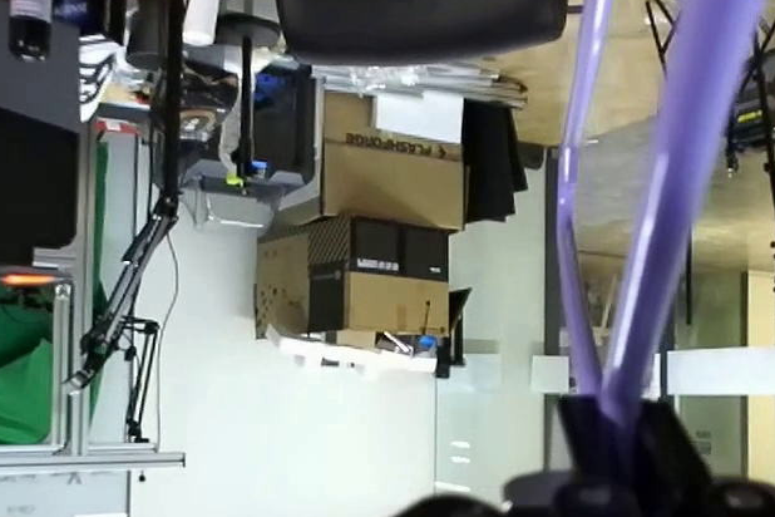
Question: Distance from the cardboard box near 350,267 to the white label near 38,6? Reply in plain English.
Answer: The white label near 38,6 and the cardboard box near 350,267 are 2418 millimeters apart.

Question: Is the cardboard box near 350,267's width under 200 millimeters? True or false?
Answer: False

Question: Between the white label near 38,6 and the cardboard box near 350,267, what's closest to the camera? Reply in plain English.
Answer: For the white label near 38,6 versus the cardboard box near 350,267, closer to the camera is the white label.

